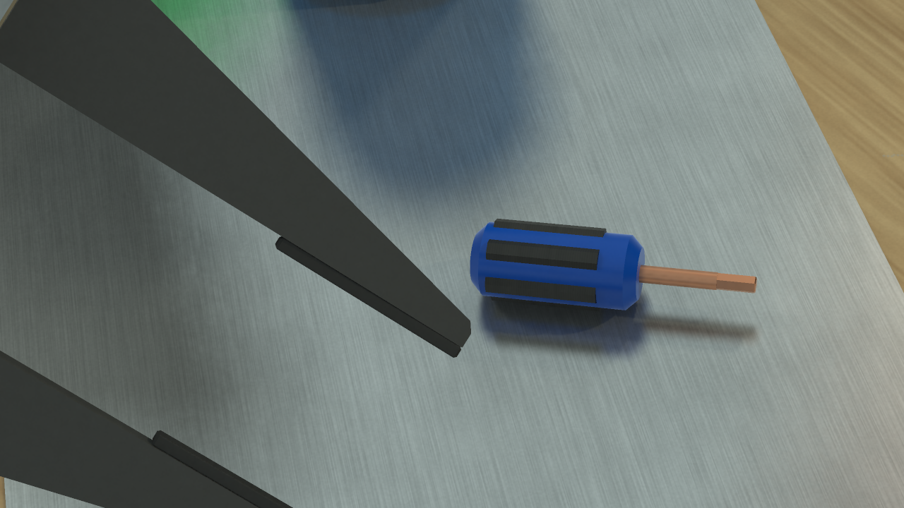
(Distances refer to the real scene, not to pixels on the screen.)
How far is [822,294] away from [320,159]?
0.152 m

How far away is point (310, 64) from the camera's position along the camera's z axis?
0.539m

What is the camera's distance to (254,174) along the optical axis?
314 mm

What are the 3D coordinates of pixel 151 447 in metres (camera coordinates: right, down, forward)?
(-0.055, 0.035, 0.316)

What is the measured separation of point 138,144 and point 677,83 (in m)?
0.240

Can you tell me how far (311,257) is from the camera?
31.7 centimetres

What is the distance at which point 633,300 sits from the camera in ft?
1.489

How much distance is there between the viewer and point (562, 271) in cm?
45.2

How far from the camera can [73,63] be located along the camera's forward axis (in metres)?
0.306

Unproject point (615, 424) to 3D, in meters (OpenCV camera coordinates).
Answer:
(0.042, 0.043, 0.441)

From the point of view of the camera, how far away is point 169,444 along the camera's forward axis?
31.6 cm

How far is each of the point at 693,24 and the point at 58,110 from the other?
0.650 feet

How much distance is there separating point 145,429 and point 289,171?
6.53 inches

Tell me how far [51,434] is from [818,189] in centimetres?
24.7

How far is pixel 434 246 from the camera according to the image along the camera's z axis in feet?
1.595

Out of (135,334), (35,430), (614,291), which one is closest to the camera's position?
(35,430)

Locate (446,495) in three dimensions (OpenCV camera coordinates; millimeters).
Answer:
(-1, 61, 434)

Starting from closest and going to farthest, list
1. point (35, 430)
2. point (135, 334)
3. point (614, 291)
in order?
point (35, 430)
point (614, 291)
point (135, 334)

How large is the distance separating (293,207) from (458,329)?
0.038 metres

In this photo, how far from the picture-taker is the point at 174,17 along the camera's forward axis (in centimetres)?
56.1

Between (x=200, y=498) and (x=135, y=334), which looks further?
(x=135, y=334)
